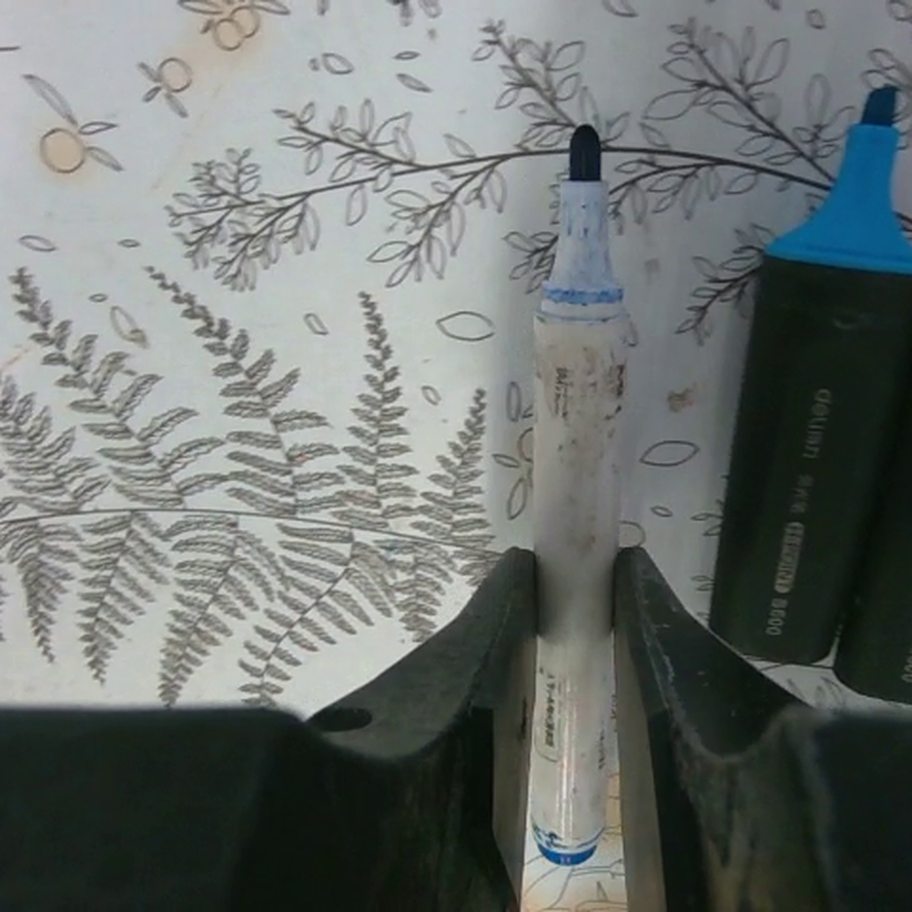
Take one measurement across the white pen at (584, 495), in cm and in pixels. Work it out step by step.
Actual span: about 1.4 cm
Edges: (532, 492), (617, 497)
Apparent span = sqrt((617 - 532)^2 + (497 - 492)^2) = 85 px
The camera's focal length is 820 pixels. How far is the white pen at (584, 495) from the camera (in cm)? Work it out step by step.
Distance from the camera = focal length * actual span / apparent span = 820 * 1.4 / 85 = 13.5 cm
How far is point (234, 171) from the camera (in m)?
0.15
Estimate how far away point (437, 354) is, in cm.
15.7
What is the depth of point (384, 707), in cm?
7.8
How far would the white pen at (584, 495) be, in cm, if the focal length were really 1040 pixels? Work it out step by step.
Distance from the camera = focal length * actual span / apparent span = 1040 * 1.4 / 85 = 17.1 cm
